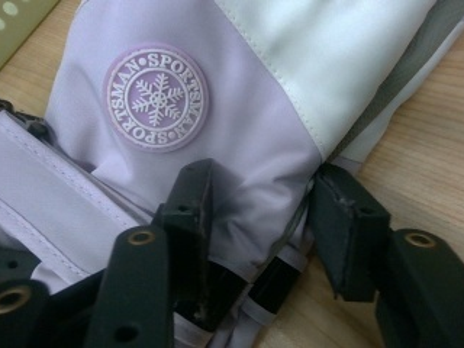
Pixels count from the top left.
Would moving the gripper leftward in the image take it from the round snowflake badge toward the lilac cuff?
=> no
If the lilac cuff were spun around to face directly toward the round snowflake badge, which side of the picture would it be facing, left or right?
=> left
